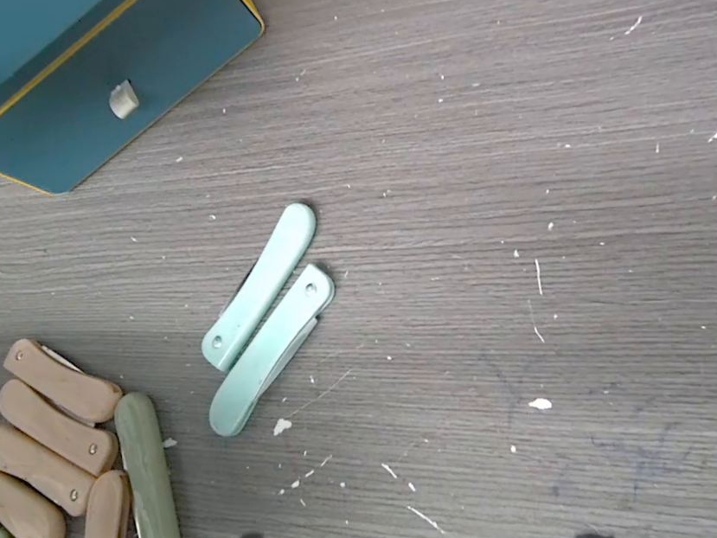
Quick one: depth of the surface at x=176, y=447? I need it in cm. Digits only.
35.2
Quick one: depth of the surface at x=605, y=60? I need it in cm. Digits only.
28.7
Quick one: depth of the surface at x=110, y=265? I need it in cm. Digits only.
41.1
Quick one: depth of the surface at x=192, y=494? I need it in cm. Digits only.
33.9
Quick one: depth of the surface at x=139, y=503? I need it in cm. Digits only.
34.3
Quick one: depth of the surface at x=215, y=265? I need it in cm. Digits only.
37.1
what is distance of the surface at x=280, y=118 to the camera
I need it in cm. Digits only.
37.7
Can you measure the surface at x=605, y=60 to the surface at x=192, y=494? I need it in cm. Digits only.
31.2
